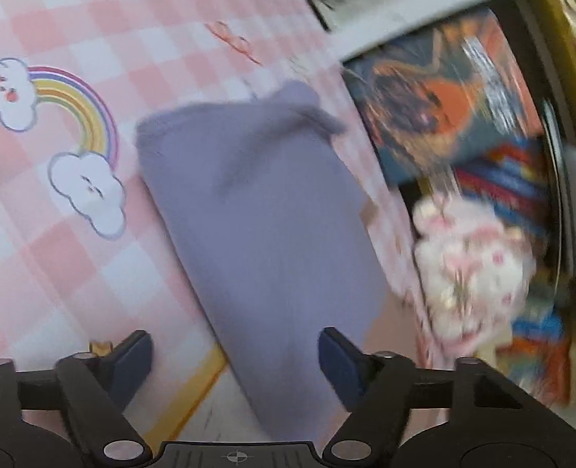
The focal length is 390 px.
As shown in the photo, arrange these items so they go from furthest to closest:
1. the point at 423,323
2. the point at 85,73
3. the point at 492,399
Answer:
the point at 423,323 > the point at 85,73 > the point at 492,399

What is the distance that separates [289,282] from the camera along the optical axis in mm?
240

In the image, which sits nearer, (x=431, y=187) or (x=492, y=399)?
(x=492, y=399)

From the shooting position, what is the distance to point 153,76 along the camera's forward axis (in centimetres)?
20.2

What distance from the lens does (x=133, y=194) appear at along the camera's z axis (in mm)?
173

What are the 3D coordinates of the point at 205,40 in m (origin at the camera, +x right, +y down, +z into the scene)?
(-0.056, -0.141, 0.252)

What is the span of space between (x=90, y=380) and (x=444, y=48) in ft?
1.662

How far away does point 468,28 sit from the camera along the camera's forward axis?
1.345 ft

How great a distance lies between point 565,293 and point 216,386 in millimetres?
770

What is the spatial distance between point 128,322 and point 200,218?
0.215 ft

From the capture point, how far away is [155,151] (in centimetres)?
18.0

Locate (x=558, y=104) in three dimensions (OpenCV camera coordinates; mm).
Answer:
(448, -209, 495)

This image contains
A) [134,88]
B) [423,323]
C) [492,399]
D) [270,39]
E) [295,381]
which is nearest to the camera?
[492,399]

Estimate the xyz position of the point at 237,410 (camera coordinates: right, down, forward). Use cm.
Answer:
(-2.5, 9.5, 19.3)

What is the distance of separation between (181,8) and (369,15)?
0.311 meters

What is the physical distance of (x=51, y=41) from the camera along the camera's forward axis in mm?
147

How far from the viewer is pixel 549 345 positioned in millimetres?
638

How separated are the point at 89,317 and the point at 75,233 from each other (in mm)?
36

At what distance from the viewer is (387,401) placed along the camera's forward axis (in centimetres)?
8.0

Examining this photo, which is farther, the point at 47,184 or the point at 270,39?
the point at 270,39

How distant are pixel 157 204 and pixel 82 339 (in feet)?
0.240

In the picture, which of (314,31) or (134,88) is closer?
(134,88)

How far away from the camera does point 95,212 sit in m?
0.153
